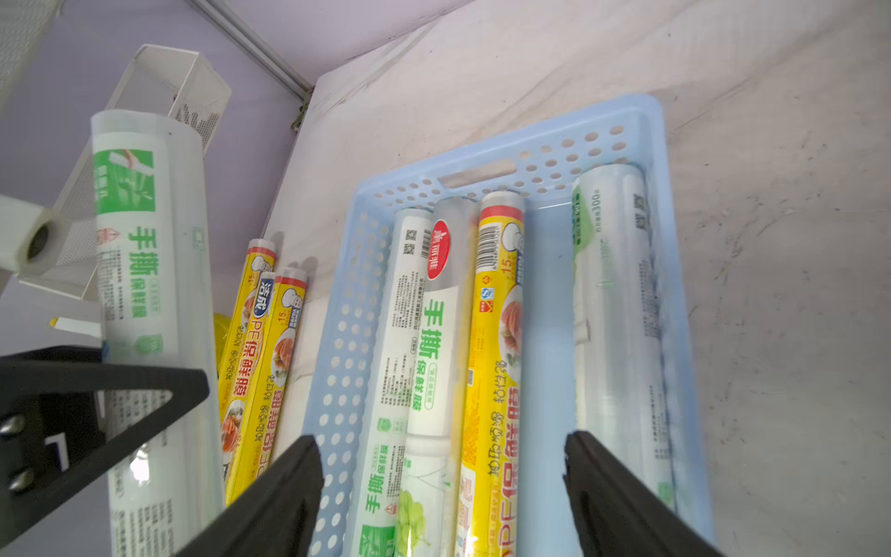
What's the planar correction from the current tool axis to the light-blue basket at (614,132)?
right by 11.0cm, up by 7.3cm
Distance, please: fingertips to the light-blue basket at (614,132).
20.4cm
